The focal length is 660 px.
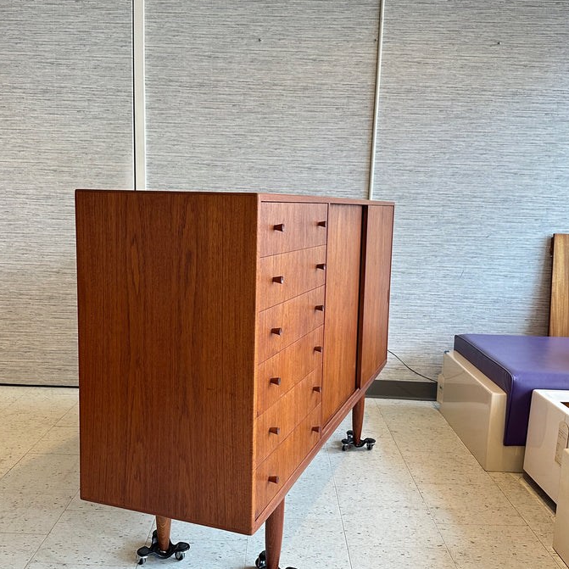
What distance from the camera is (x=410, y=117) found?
3416 millimetres

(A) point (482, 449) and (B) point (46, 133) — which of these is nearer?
(A) point (482, 449)

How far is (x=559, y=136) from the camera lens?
3.42 m

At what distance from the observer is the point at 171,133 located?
3.43 m

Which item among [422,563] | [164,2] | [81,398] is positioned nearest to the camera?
[81,398]

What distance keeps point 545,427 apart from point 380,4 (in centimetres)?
219

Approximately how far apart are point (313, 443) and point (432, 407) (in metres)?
1.65

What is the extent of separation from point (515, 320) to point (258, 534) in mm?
2046

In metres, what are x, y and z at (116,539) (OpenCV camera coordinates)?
(-0.52, 0.79, 2.02)

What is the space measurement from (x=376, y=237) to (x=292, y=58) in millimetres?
1281

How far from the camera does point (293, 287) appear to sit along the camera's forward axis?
5.56 ft

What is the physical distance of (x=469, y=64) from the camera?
3.37 m

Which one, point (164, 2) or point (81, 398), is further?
point (164, 2)

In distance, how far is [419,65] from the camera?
3373 mm

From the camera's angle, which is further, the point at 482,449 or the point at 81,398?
the point at 482,449

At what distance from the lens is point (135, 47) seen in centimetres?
336

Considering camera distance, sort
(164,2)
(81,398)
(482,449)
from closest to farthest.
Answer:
(81,398) < (482,449) < (164,2)

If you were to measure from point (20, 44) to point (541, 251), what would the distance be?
9.53ft

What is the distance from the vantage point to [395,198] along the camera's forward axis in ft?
11.4

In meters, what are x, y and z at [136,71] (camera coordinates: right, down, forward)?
(-0.76, -1.09, 3.37)

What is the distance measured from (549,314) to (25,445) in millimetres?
2674

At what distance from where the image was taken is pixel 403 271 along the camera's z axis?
3.52 meters

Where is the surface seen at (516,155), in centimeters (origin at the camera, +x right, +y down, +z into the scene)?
(120, -67, 344)
